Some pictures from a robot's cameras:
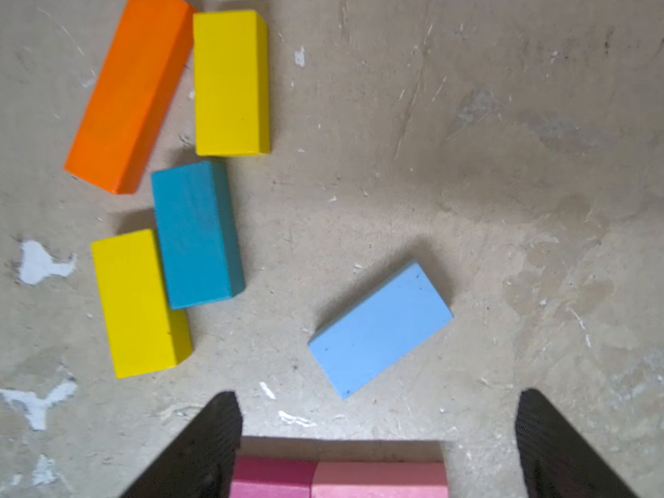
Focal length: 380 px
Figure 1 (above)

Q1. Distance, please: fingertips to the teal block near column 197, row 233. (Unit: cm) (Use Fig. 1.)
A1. Approximately 11.6 cm

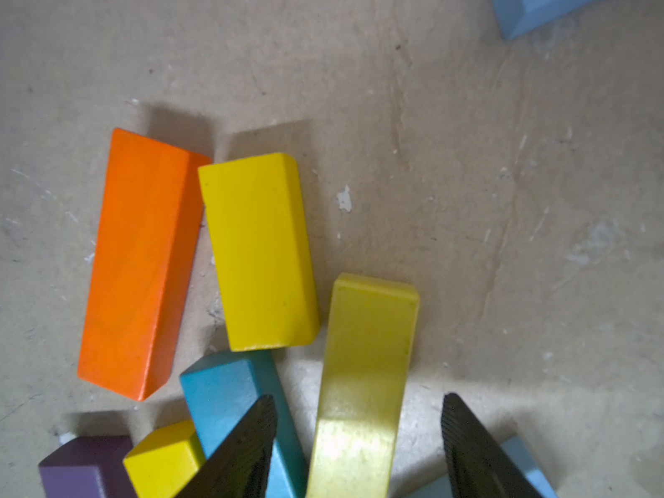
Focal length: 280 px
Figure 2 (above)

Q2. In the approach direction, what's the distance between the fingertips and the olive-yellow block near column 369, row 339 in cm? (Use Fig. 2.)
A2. Approximately 1.0 cm

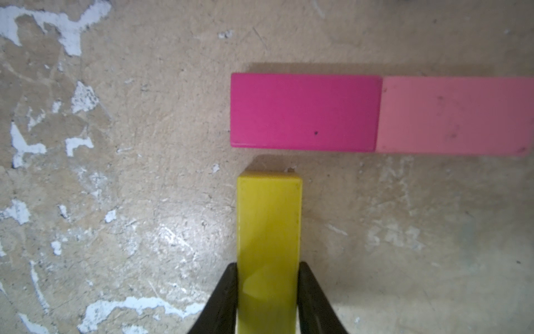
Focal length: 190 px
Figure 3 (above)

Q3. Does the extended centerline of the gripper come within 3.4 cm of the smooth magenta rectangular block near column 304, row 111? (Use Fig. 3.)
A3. No

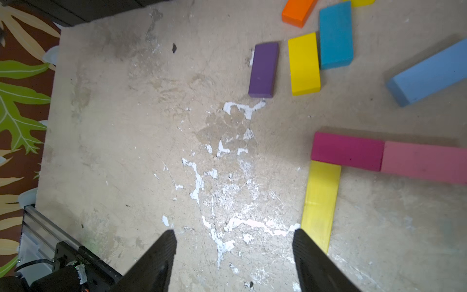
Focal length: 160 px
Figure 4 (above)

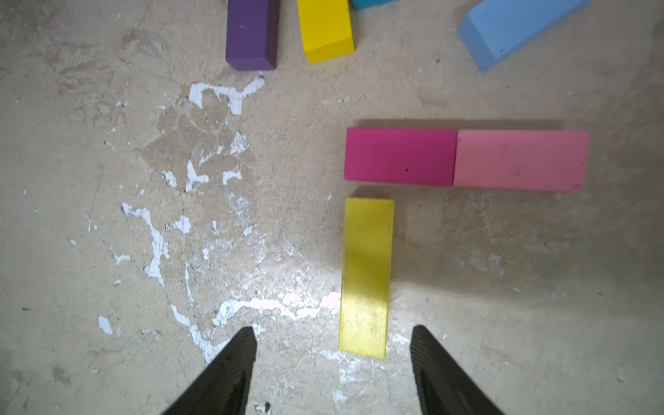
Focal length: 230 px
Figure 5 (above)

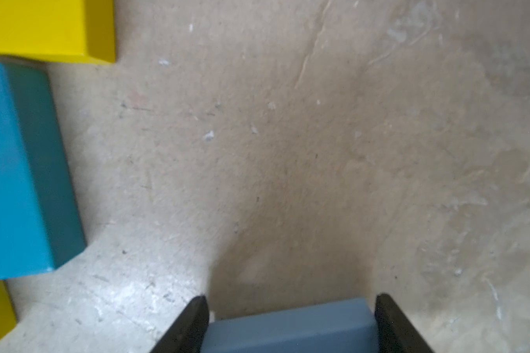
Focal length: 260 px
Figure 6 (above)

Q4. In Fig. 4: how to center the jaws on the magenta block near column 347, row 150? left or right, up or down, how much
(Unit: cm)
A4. Right by 11.6 cm, up by 0.9 cm

